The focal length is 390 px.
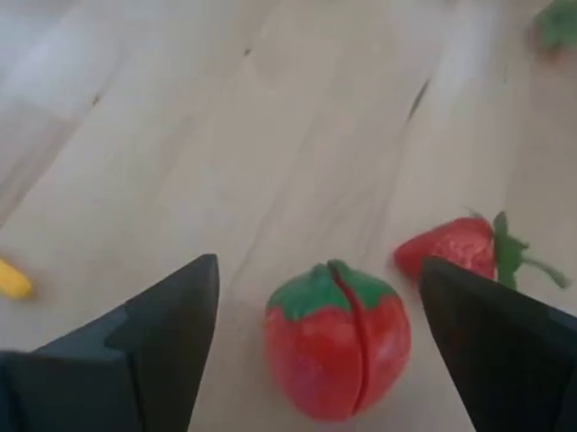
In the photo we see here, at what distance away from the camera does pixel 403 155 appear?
0.632 ft

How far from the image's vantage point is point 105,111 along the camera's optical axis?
0.617 ft

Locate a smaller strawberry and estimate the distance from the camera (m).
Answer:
(468,251), 0.140 m

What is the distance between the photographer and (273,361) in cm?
12.2

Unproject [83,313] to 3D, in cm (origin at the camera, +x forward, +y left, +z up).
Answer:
(14.6, 7.8, -3.7)

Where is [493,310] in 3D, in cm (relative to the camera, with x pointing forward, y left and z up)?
(7.8, -4.0, -1.9)

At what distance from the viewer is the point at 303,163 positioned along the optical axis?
18.5cm

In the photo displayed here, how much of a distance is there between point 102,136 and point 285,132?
8.7 cm

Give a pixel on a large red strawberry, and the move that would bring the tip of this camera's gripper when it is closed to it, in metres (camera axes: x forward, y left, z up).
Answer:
(337, 342), offset (-0.001, -0.007, -0.017)

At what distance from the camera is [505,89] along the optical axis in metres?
0.217

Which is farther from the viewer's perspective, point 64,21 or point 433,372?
point 64,21

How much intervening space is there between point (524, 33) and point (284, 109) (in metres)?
0.160

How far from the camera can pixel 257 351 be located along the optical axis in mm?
147

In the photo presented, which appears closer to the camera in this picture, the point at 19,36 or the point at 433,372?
the point at 433,372

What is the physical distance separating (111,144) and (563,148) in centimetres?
22.5

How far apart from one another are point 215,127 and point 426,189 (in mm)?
105

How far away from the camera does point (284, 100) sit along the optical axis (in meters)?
0.201

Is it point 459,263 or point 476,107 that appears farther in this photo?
point 476,107

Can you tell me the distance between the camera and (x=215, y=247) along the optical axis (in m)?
0.163
